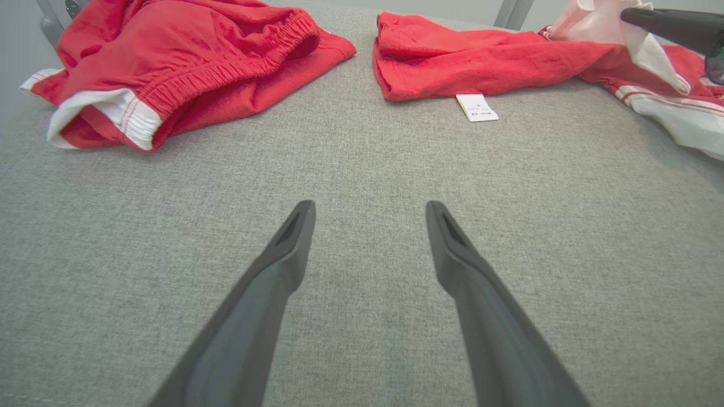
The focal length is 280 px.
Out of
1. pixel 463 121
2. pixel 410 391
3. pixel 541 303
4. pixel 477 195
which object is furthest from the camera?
pixel 463 121

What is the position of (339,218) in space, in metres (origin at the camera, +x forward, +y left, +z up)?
(0.157, 0.014, -0.014)

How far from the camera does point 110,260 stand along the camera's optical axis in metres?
0.132

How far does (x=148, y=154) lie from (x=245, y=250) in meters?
0.094

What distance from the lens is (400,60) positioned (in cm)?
24.4

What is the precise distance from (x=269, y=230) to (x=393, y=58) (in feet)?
0.616

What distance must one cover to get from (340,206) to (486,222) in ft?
0.290

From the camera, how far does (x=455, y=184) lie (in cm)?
17.8

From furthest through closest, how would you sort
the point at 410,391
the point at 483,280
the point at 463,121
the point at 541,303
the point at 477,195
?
the point at 463,121 → the point at 477,195 → the point at 541,303 → the point at 410,391 → the point at 483,280

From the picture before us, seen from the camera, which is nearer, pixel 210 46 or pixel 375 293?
pixel 375 293

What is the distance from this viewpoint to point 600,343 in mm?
139

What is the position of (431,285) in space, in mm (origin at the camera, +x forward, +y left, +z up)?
(144, -36, -48)

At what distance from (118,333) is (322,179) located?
124mm

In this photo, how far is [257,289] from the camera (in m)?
0.069

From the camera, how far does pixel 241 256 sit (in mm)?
141

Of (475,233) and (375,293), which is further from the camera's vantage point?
(475,233)

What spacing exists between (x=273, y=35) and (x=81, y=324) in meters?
0.210

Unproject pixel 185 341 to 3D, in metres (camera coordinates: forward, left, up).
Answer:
(0.120, 0.080, -0.067)

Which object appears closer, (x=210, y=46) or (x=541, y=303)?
(x=541, y=303)

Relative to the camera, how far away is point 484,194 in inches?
6.94

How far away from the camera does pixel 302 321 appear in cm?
13.0

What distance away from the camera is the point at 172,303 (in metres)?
0.126
